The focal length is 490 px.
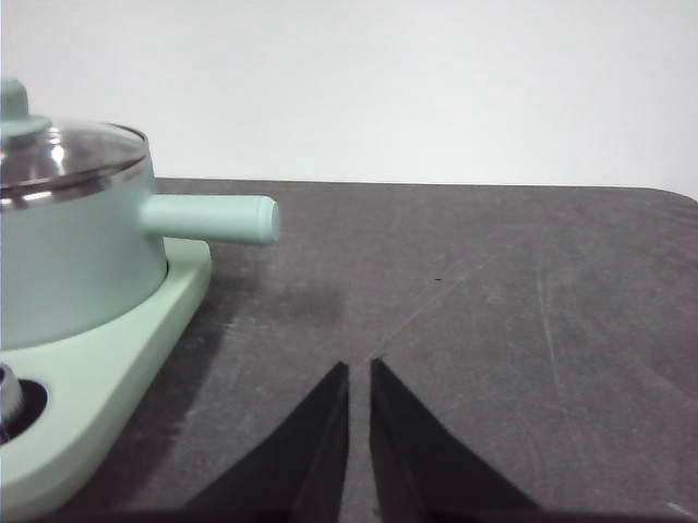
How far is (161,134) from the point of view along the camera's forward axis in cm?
73.3

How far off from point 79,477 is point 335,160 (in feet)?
1.88

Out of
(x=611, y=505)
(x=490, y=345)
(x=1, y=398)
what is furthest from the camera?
(x=490, y=345)

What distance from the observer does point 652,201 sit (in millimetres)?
685

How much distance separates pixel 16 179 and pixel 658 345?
43.9cm

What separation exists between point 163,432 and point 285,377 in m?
0.08

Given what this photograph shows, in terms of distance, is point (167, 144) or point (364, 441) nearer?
point (364, 441)

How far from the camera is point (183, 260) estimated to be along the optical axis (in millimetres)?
375

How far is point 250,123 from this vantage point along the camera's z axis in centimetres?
71.9

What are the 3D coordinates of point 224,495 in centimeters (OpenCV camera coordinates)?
(-1.9, 3.3, 7.0)

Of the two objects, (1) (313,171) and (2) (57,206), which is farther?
(1) (313,171)

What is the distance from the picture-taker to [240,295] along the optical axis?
44.1cm

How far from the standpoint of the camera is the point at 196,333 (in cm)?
38.8

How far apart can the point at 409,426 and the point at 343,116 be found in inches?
26.15

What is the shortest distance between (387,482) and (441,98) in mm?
662

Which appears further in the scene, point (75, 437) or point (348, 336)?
point (348, 336)

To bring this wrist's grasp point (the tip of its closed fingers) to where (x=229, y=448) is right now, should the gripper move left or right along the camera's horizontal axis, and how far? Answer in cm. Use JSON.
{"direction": "left", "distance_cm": 7.6}

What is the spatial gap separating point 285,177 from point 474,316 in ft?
1.42

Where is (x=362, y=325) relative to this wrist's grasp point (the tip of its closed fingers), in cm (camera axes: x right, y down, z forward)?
(0.3, 2.4, 28.0)

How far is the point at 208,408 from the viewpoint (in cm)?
31.7

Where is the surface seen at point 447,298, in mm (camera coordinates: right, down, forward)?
(81, 34, 442)

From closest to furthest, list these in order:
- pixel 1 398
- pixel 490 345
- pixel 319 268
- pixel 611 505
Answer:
pixel 1 398, pixel 611 505, pixel 490 345, pixel 319 268

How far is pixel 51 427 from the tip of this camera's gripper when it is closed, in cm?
18.2

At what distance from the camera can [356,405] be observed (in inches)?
12.64

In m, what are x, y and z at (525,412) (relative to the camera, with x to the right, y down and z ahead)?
(0.107, 0.098, 0.317)

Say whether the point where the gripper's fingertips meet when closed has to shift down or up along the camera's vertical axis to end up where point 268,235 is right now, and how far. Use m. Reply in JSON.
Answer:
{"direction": "up", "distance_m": 0.045}

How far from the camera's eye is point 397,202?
26.25 inches
